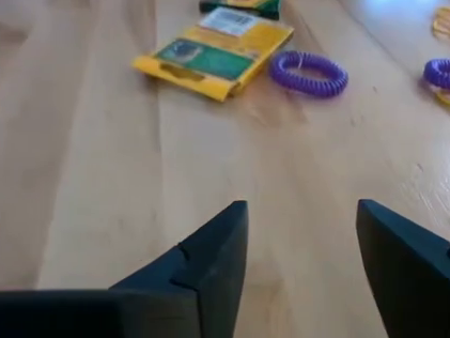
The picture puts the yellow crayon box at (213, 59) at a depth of 23.7 cm.
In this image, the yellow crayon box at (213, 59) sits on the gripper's left.
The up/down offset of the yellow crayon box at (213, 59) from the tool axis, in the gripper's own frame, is 3.7 cm up.
